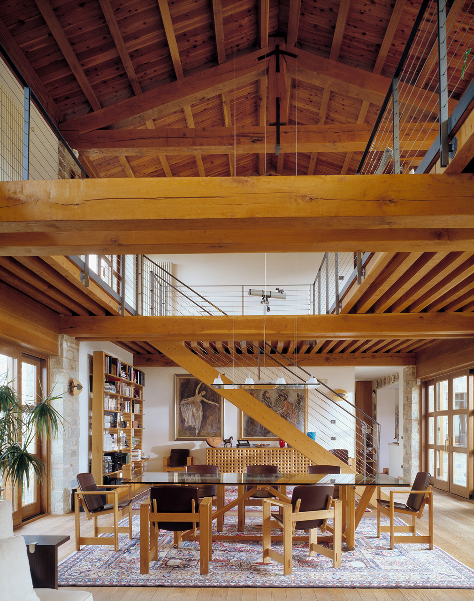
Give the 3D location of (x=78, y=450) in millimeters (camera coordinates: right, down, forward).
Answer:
(-2393, 2266, 8055)

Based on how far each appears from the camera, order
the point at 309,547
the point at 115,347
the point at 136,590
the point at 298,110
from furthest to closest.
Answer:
the point at 115,347, the point at 298,110, the point at 309,547, the point at 136,590

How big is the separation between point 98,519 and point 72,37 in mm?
6099

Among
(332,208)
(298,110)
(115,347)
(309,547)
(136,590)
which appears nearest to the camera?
(332,208)

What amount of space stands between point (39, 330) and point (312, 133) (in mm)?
4500

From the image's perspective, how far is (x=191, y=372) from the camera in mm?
9070

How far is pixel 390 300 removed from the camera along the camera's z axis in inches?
266

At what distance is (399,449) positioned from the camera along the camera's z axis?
12461 mm

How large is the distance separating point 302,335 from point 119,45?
4574mm

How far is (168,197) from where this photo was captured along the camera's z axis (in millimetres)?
3426

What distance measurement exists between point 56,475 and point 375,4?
7.27 metres

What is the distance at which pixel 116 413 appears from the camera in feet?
31.3

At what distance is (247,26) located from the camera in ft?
23.0

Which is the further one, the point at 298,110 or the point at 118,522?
the point at 298,110

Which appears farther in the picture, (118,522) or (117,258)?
(117,258)

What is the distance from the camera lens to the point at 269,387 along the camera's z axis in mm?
6797

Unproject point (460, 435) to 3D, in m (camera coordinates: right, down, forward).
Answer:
(3.98, 2.40, 9.50)

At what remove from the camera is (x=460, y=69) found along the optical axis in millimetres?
6160

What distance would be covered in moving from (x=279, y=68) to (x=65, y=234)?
4.65 m

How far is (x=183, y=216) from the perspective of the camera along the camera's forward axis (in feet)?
11.1

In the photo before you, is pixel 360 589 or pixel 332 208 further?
pixel 360 589

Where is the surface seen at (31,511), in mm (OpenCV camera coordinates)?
(-2737, 2806, 7090)

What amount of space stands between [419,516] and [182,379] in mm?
7294
